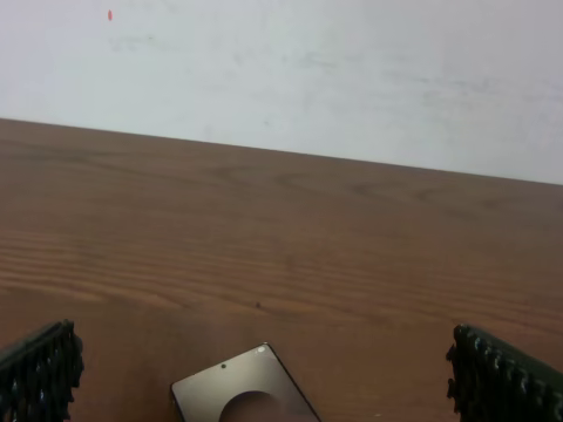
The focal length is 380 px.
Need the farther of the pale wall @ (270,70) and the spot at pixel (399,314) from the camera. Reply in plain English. The pale wall @ (270,70) is further away.
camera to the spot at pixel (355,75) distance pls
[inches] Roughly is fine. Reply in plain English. Around 22 inches.
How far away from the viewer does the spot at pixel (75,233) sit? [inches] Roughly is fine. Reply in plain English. About 14 inches from the camera.
